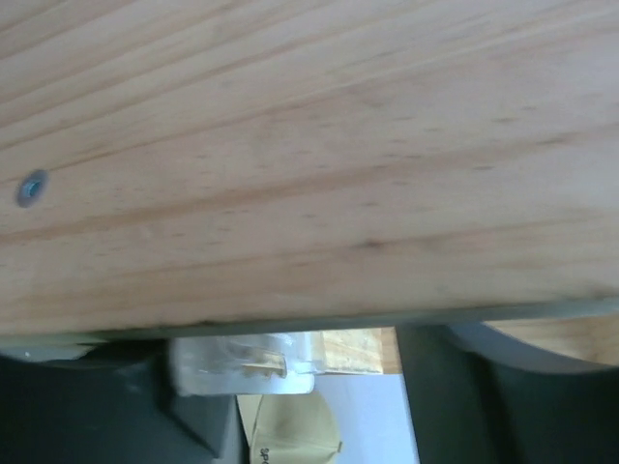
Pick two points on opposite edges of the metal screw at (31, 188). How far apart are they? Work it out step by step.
Real size ≈ 1.0 cm
Edge pixels: (17, 202), (47, 173)
Size in pixels = √((47 - 17)² + (202 - 173)²) = 42 px
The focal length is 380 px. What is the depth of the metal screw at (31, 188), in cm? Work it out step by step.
Distance = focal length × real size / size in pixels = 380 × 1.0 / 42 = 9.0 cm
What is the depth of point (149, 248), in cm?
6.9
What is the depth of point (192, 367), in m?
0.088
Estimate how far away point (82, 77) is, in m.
0.095
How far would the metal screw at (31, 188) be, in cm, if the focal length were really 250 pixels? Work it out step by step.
Distance = focal length × real size / size in pixels = 250 × 1.0 / 42 = 6.0 cm
